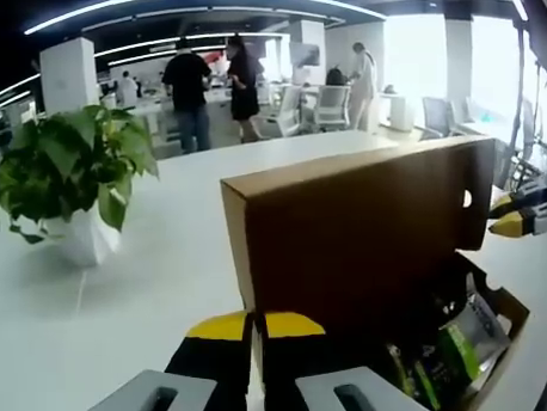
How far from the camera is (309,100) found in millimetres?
3001

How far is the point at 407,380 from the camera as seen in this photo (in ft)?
0.532

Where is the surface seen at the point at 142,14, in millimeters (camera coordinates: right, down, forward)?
(-2450, -3675, 3328)

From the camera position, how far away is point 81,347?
0.783ft

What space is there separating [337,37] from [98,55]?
5.888 metres

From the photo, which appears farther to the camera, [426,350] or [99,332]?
[99,332]

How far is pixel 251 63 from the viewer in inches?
96.47

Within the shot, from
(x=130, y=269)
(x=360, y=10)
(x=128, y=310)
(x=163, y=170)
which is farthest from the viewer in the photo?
(x=360, y=10)

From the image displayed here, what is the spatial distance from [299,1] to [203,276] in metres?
5.607

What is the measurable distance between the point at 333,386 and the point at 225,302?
31.2 centimetres

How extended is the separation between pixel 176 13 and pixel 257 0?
1.667m

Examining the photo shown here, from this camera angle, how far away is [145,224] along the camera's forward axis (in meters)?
0.521

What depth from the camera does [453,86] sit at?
3405 mm

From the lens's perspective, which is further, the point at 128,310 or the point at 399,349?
the point at 128,310

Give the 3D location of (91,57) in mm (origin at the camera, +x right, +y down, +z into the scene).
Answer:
(-3850, -3165, 3651)

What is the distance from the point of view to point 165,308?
32.4cm

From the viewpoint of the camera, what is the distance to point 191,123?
2.545 m
